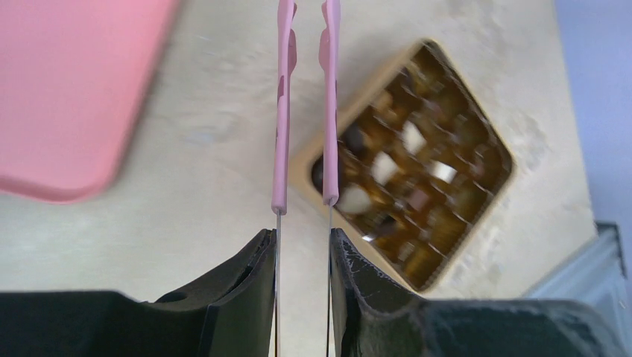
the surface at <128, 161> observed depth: 25.2cm
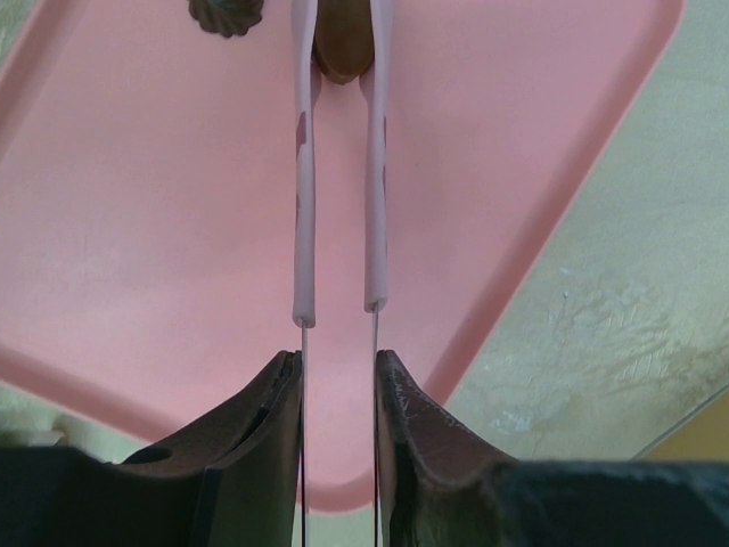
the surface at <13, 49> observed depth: 17.2cm
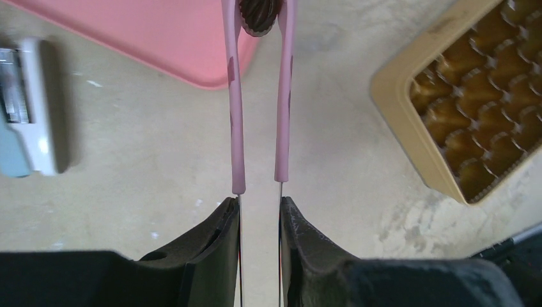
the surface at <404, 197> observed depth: 34.8cm
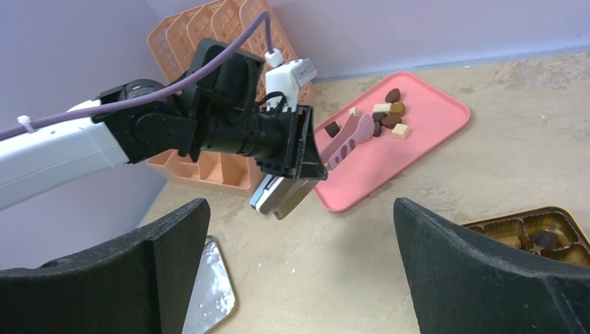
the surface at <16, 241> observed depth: 65.0cm
